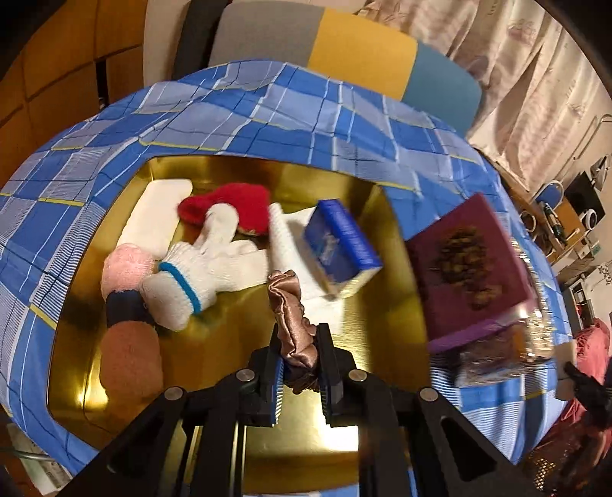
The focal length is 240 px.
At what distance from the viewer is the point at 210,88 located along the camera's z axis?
0.454 m

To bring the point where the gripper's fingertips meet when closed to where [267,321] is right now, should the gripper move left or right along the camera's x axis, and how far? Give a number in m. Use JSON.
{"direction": "left", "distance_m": 0.028}

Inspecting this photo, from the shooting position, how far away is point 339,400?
0.065 metres

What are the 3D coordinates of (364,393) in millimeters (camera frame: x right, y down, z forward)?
(20, 40, 65)

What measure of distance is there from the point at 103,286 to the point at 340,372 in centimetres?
19.0

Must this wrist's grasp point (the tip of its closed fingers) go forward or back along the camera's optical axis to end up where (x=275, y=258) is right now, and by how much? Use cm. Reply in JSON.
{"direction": "forward", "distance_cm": 6.6}

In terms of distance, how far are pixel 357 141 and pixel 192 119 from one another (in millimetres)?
346

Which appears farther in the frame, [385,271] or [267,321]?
[385,271]

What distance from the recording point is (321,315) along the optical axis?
19.7 cm

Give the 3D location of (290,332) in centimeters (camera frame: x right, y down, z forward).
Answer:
(-0.4, 2.6, 9.2)

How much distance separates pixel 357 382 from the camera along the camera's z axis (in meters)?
0.070

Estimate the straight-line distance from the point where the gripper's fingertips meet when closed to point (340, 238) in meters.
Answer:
0.081

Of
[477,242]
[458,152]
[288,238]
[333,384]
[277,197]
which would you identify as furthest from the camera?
[458,152]

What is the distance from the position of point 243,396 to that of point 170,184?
0.795ft

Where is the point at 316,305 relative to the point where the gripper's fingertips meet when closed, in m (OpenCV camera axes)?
(0.014, -0.002, 0.069)

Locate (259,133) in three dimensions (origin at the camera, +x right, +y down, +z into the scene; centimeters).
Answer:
(-7.2, -23.1, 35.7)

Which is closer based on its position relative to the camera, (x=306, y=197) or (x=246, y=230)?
(x=246, y=230)

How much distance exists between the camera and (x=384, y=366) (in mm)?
189

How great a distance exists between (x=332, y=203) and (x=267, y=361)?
0.149 metres

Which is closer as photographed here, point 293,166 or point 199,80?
point 293,166

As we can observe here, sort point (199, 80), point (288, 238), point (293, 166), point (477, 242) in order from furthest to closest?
point (199, 80) > point (293, 166) > point (288, 238) > point (477, 242)

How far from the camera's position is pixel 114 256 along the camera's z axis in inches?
5.92

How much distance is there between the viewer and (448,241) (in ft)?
0.563

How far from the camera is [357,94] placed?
560 millimetres

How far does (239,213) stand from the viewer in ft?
0.664

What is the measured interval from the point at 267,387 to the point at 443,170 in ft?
2.166

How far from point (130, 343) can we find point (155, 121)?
44.5 cm
